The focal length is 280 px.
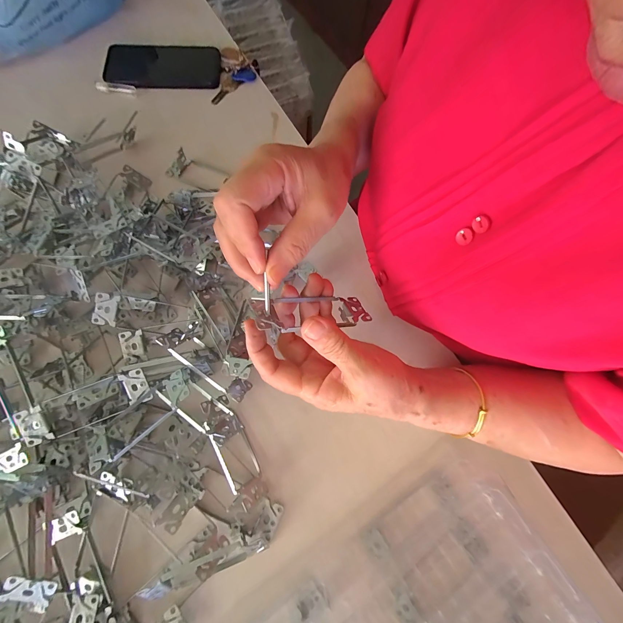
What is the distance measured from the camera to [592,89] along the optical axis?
137 millimetres

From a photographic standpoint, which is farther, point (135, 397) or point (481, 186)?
point (135, 397)

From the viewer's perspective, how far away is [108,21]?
1.553 feet

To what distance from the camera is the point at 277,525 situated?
274 mm

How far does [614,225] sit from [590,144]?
0.144 feet

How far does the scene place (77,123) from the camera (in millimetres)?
463

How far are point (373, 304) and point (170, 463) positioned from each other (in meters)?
0.276

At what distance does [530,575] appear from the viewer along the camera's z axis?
0.251m

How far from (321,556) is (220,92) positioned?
610 mm

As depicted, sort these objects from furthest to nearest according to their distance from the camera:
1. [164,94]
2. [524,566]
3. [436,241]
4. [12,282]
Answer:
[164,94] > [12,282] > [524,566] > [436,241]

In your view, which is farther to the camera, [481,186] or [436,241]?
[436,241]

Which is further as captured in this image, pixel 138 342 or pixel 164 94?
pixel 164 94

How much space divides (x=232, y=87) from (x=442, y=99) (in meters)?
0.380

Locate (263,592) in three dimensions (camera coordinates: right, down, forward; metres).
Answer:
(-0.045, 0.261, 0.260)

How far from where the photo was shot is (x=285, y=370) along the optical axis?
0.755 feet

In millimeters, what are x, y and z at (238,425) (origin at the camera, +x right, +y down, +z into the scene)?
(-69, 109, 267)

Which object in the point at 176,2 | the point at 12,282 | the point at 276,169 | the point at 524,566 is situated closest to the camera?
the point at 276,169

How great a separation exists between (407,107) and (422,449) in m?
0.322

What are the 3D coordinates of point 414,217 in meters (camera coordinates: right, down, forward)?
(0.083, -0.076, 0.226)

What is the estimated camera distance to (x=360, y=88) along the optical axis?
0.310m

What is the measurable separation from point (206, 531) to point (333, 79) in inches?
86.38

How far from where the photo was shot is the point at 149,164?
16.43 inches

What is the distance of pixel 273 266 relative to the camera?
198 millimetres
